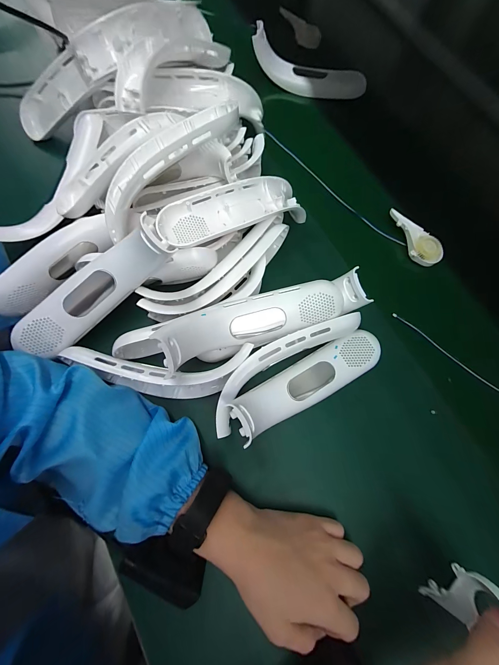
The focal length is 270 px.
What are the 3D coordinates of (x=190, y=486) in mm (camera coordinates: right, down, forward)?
(-51, 133, 234)

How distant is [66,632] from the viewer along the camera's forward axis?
24.9 centimetres

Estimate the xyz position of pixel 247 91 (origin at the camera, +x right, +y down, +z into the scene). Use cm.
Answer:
(-0.3, -32.9, 37.0)

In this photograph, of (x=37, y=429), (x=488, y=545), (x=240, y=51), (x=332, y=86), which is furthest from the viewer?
(x=240, y=51)

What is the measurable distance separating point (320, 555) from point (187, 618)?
214 mm

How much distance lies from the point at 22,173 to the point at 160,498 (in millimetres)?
598

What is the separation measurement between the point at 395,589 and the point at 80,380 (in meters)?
0.343

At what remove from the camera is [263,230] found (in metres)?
0.318

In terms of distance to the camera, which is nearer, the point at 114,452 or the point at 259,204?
the point at 114,452

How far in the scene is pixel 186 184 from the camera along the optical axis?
33.0 centimetres

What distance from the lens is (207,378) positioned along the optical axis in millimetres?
264

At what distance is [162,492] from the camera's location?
0.217m

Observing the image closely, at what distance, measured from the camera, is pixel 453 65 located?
0.514 meters

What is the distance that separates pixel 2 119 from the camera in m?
0.443

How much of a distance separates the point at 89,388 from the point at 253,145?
0.363m

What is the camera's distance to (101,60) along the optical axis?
34.0 centimetres

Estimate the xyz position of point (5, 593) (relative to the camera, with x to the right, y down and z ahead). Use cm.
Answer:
(-19.4, 20.8, 21.5)

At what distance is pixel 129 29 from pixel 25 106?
187mm

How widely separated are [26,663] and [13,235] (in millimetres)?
392

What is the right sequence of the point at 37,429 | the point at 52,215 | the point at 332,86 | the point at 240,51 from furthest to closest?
1. the point at 240,51
2. the point at 332,86
3. the point at 52,215
4. the point at 37,429

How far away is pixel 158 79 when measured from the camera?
1.166ft

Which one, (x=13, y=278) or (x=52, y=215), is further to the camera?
(x=52, y=215)
